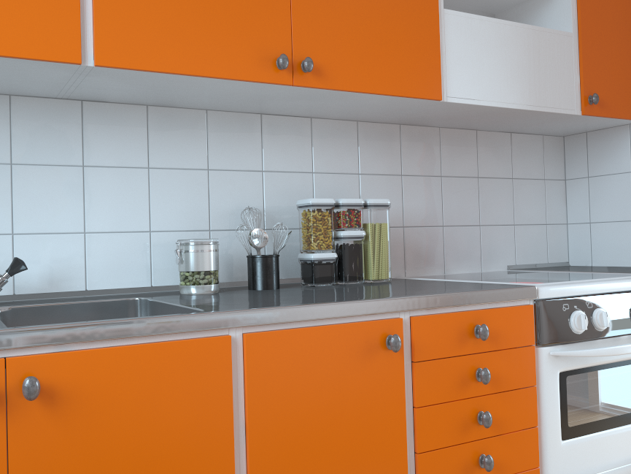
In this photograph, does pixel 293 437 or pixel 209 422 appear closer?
pixel 209 422

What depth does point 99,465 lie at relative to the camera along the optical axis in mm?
1132

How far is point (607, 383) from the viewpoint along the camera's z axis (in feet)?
6.10

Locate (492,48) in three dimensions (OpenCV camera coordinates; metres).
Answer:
(0.57, -0.61, 2.11)

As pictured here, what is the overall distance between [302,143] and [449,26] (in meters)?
0.58

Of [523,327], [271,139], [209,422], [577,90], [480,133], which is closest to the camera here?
[209,422]

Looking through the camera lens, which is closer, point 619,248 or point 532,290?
point 532,290

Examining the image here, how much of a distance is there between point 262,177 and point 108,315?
27.1 inches

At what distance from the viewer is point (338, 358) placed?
1.40m

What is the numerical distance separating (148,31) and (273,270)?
0.72m

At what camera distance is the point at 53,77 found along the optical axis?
1.53 metres

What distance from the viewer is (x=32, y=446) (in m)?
1.07

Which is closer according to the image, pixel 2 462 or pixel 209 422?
pixel 2 462

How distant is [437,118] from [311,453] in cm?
134

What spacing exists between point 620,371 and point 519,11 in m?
1.39

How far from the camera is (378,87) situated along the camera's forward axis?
1.86 m

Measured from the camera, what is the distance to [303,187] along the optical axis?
2.14m

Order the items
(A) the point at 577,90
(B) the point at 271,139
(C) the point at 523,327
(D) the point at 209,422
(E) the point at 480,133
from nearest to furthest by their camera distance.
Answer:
(D) the point at 209,422
(C) the point at 523,327
(B) the point at 271,139
(A) the point at 577,90
(E) the point at 480,133

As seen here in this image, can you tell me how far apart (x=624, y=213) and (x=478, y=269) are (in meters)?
0.61

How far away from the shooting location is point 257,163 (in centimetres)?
205

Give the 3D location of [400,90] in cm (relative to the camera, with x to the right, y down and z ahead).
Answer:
(25, -43, 190)

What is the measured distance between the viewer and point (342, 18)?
70.9 inches

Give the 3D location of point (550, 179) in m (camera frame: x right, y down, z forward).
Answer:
(0.98, -0.24, 2.76)
